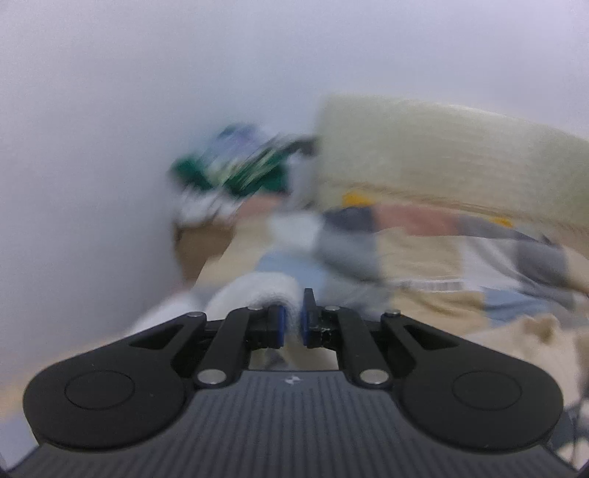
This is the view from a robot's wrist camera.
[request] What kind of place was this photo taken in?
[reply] It looks like a bedroom, with a bed against a pale wall.
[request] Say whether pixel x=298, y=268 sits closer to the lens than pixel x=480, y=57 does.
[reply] yes
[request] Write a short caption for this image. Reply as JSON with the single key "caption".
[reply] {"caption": "A black gripper in front of a bed with patchwork-style bedding"}
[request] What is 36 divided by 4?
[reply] 36 divided by 4 is 9.
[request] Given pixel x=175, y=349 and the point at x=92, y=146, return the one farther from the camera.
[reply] point at x=92, y=146
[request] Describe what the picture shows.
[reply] A black two-sided gripper is in the foreground, with a blurry bed covered in beige, grey, blue and reddish patches behind it and a pile of green and white items near the wall.
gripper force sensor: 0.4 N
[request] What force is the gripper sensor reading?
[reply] 0.4 N
